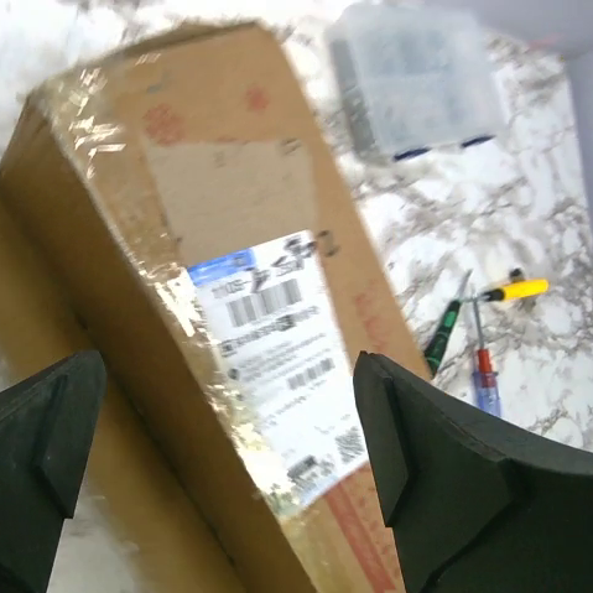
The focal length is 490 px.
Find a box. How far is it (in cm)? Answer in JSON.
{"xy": [173, 155], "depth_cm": 21.8}
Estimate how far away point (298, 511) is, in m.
0.237
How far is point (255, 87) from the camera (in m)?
0.246
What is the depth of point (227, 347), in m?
0.224
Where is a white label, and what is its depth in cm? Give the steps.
Position in the image: (261, 294)
Edge pixels: (249, 249), (329, 488)
Size in the image = sqrt((329 - 249)**2 + (488 - 249)**2) = 252 px
True size ~ 12.9 cm
Distance from the camera = focal length * true size / size in the image = 490 * 12.9 / 252 = 25.1 cm
